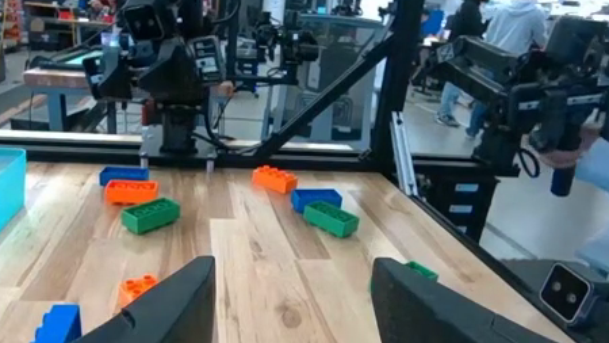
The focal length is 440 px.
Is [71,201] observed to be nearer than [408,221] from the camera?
Yes

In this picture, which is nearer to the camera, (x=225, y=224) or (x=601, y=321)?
(x=601, y=321)

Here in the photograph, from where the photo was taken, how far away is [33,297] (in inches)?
14.02

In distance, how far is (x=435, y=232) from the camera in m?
0.597

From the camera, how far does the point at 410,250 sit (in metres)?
0.539

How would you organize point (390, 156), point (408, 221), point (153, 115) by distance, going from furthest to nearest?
point (390, 156)
point (153, 115)
point (408, 221)

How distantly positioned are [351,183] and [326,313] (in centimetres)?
36.7

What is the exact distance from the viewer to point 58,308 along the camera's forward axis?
30.2cm

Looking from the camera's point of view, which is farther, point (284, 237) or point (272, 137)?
point (272, 137)

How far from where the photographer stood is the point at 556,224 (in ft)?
8.912

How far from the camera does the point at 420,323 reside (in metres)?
0.083

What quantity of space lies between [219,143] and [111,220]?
11.06 inches

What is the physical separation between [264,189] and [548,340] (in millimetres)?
606

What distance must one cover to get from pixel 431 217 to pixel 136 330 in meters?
0.614

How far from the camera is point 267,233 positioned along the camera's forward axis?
53.0 centimetres

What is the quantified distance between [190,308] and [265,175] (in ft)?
1.991

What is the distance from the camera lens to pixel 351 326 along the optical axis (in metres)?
0.384

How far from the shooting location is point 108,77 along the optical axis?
0.503 m

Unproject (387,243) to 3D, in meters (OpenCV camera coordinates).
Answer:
(0.101, 0.089, 0.547)

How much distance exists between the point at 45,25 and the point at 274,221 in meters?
4.141

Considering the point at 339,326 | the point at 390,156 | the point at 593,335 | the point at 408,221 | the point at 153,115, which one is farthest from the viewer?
the point at 390,156

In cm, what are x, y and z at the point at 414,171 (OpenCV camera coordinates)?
(19.2, 0.2, 79.8)

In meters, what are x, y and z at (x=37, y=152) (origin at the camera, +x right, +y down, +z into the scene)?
(-0.430, -0.031, 0.666)
